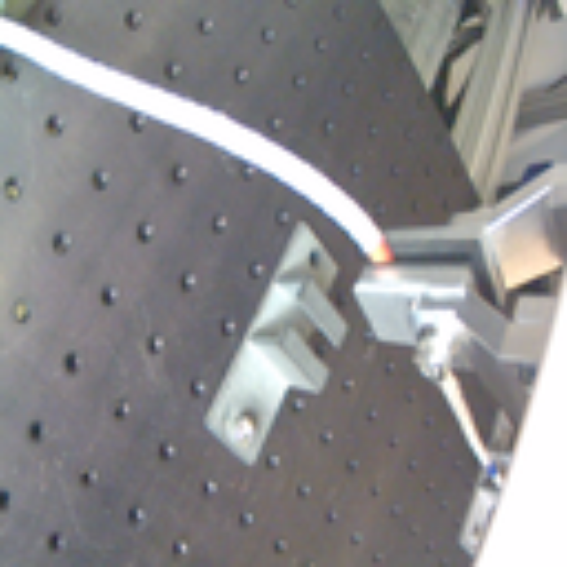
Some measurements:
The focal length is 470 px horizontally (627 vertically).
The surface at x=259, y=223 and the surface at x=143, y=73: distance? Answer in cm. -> 7.4 cm
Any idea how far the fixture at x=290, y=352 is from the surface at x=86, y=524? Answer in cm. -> 10.0 cm
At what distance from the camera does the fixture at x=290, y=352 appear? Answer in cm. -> 19.3 cm
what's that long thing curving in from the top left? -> it's a thick white cable or tube.
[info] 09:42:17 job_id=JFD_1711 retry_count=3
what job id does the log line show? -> the job id in the log is JFD_1711.
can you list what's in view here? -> there's a dark table full of holes, a white cable, a grey metal bracket with a notch, and a metal gripper.
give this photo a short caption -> robot gripper over a perforated metal table
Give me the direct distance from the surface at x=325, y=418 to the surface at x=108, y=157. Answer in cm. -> 14.5 cm
